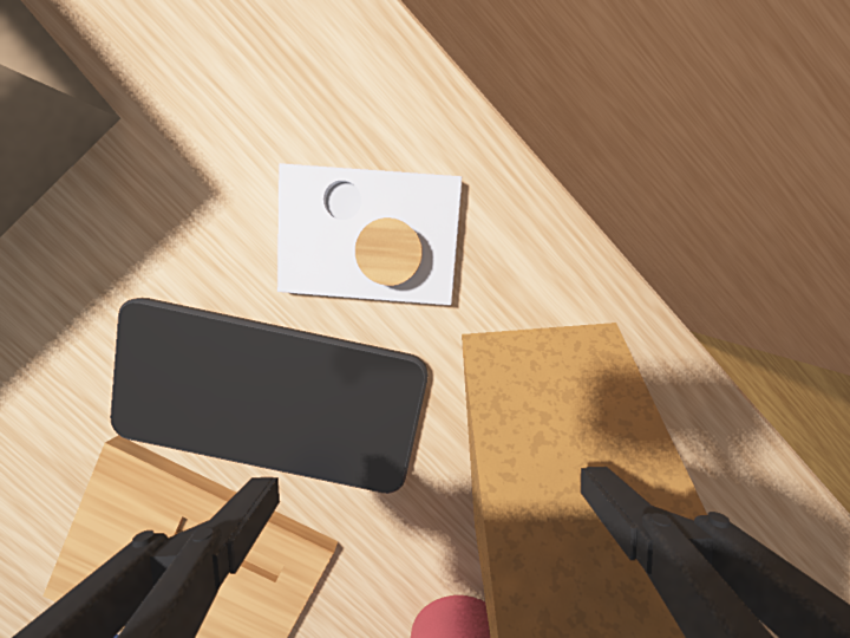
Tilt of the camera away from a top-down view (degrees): 9°
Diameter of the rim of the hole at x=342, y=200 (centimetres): 2 cm
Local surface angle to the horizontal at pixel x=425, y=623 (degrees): 86°
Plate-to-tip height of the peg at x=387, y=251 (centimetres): 1 cm
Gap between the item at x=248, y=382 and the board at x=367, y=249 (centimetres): 2 cm
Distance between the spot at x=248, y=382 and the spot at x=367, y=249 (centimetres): 9 cm
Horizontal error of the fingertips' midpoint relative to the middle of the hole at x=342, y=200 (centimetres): 11 cm
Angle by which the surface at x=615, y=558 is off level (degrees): 49°
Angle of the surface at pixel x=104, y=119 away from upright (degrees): 0°
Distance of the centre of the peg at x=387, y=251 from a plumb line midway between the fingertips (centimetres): 8 cm
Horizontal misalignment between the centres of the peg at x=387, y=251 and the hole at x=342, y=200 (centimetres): 3 cm
